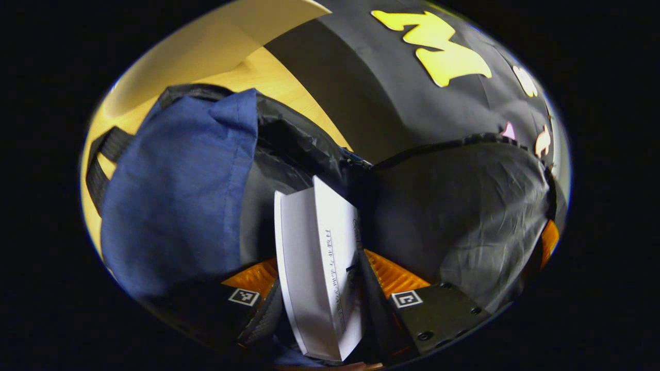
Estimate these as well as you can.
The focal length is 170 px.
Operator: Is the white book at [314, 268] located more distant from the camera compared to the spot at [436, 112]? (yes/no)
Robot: No
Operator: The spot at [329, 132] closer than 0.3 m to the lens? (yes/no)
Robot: No
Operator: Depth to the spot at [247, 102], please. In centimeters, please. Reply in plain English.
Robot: In camera coordinates, the spot at [247, 102] has a depth of 10.1 cm.
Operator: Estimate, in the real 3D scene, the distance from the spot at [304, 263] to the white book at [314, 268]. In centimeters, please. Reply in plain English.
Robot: The estimated distance from the white book at [314, 268] to the spot at [304, 263] is 0.7 cm.
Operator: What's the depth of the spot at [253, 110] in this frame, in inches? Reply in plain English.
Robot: The z-distance from the camera to the spot at [253, 110] is 4.1 in.
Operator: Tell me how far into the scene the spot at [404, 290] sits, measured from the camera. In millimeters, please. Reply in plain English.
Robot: The distance between the lens and the spot at [404, 290] is 70 mm.
